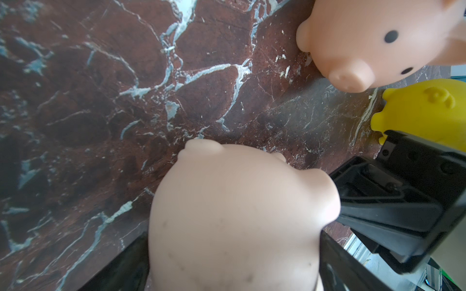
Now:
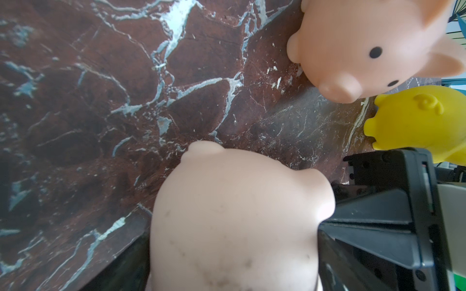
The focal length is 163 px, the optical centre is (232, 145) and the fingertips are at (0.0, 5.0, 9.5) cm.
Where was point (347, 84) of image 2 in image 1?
[359, 71]
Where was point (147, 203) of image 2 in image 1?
[154, 188]
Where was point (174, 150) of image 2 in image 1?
[181, 135]
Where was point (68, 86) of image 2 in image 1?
[77, 66]
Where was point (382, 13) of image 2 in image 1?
out of view
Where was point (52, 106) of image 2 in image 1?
[61, 85]
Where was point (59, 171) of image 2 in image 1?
[68, 151]
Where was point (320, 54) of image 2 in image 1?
[332, 40]
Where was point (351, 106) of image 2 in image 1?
[359, 99]
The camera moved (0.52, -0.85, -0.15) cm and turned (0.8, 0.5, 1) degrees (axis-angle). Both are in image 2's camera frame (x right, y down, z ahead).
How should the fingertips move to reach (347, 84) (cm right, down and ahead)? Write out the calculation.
Match in image 1: (359, 71)
Lens distortion: small
Corrected for the turn = (359, 71) rotated by (-0.8, -0.5, -1) degrees = (355, 72)
Parallax in y = 72 - 84 = -12 px
Pixels from centre = 72 - 145 = -73 px
Depth = (focal length * move down - pixels from centre * move ahead) / parallax = (163 * (-0.85) - (-73) * (-0.15)) / (-12) = (-138.55 - 10.95) / (-12) = -149.5 / (-12) = 12.5 cm
Right of the camera ~ 8.8 cm
Down from the camera ~ -4.4 cm
Offset = (right, down, depth) - fingertips = (8.8, -4.4, 12.5) - (0.0, 5.0, 9.5) = (8.8, -9.4, 3.0) cm
Between the fingers? no
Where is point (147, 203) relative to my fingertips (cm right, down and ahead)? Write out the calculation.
Match in image 1: (154, 188)
Lens distortion: small, but non-square pixels can throw off triangulation
Estimated depth ~ 13.4 cm
Right of the camera ~ -7.0 cm
Down from the camera ~ 4.5 cm
Offset = (right, down, depth) - fingertips = (-7.0, 4.5, 13.4) - (0.0, 5.0, 9.5) = (-7.0, -0.5, 3.9) cm
Between the fingers? no
